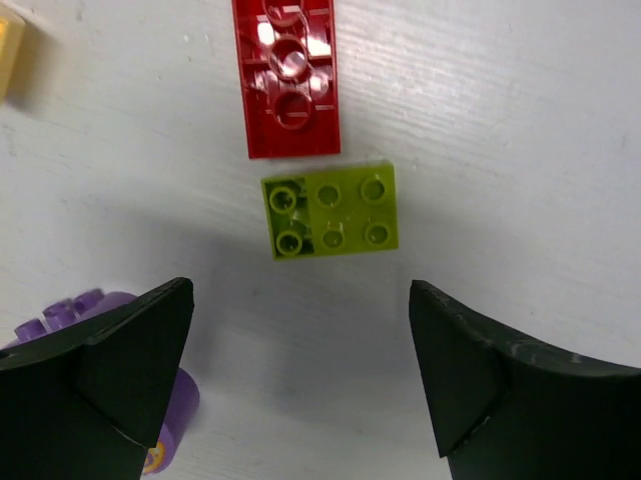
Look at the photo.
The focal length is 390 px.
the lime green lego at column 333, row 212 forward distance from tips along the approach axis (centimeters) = 2
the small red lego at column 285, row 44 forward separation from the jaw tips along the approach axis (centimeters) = 4
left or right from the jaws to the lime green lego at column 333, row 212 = right
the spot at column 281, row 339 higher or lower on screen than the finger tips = lower
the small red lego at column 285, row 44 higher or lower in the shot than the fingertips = higher
